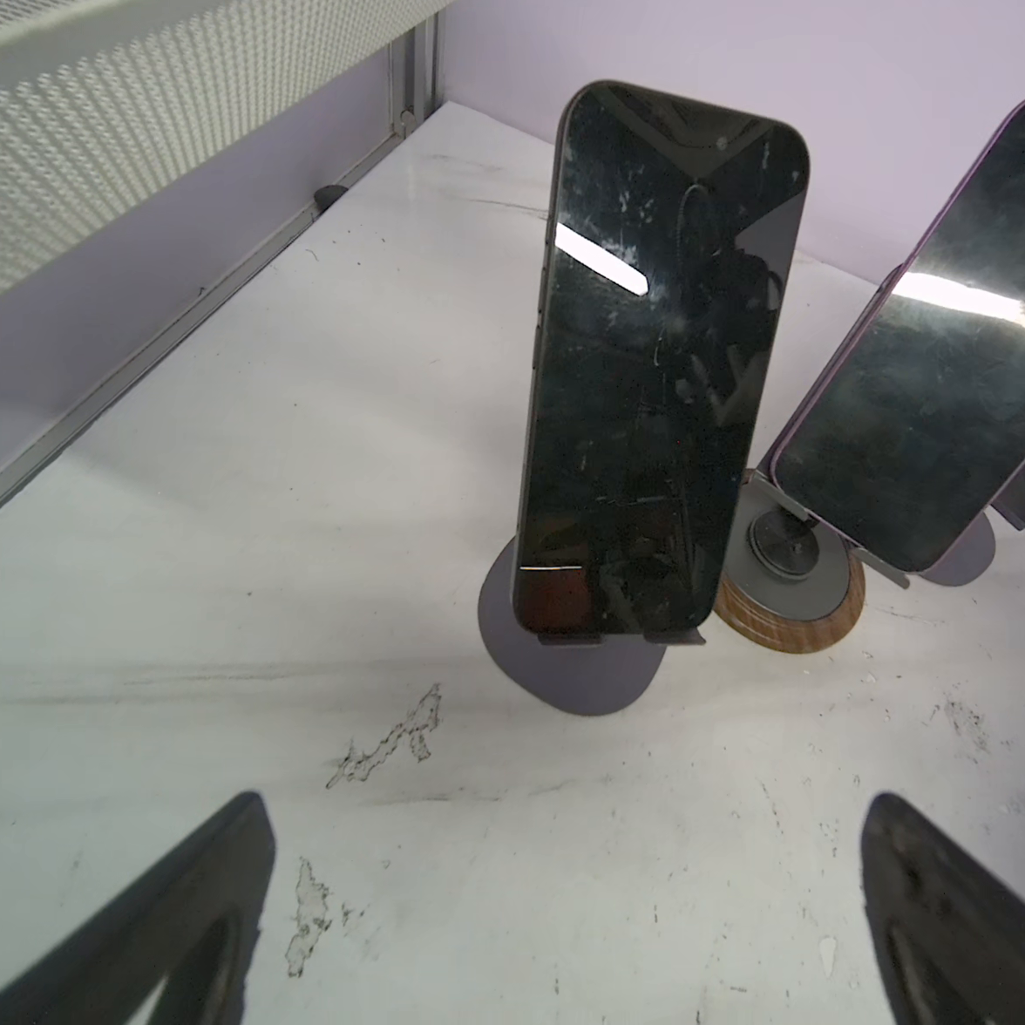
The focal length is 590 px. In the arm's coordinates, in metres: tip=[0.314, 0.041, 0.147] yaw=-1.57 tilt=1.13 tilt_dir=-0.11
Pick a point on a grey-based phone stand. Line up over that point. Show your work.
Grey-based phone stand: at (575, 675)
Where the gripper would land: (481, 907)
Error right in the picture ≈ 0.031 m
Error up in the picture ≈ 0.075 m
Picture right, in the arm's axes = (cos(yaw), sin(yaw)) = (cos(-1.57), sin(-1.57)) = (0.001, -1.000)
Picture up, in the arm's axes = (-sin(yaw), cos(yaw)) = (1.000, 0.001)
Move = error right × picture right + error up × picture up = 0.031 × (0.001, -1.000) + 0.075 × (1.000, 0.001) = (0.075, -0.031) m
New position = tip + move = (0.314, 0.041) + (0.075, -0.031) = (0.389, 0.010) m
Distance to move = √(0.075² + (-0.031)²) = 0.081 m
Lined up to begin with (within 0.02 m)? 0.081 ≥ 0.02, so no
